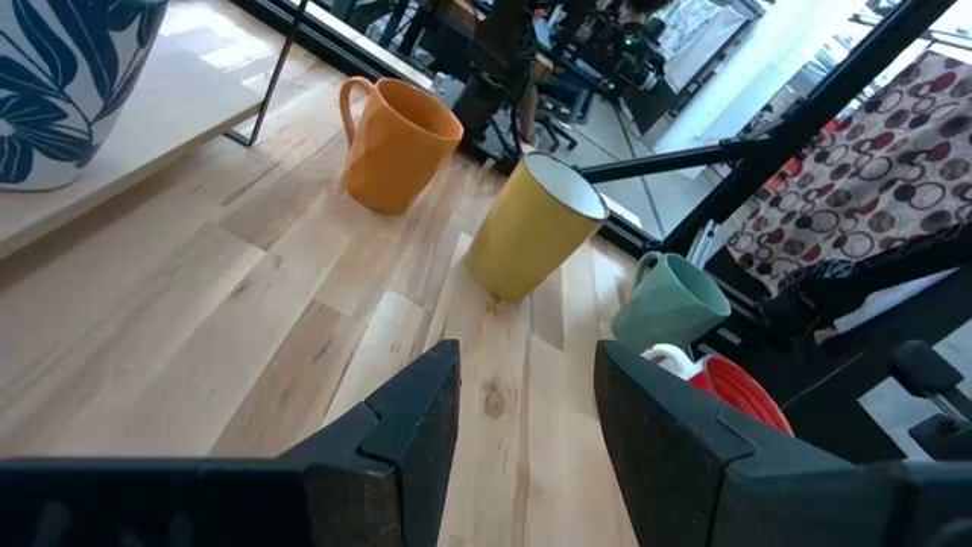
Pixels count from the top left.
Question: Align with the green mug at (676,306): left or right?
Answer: right

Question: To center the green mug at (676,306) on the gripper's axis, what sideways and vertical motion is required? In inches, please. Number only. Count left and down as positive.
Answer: (-7.0, 5.5)

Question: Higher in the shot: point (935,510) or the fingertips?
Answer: the fingertips

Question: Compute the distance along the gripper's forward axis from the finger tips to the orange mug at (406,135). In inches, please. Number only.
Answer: 13.0

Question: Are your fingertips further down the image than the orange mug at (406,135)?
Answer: yes

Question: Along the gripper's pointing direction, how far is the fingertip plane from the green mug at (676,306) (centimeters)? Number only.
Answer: 35.8

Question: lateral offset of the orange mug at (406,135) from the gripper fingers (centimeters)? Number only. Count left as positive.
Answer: 8.1

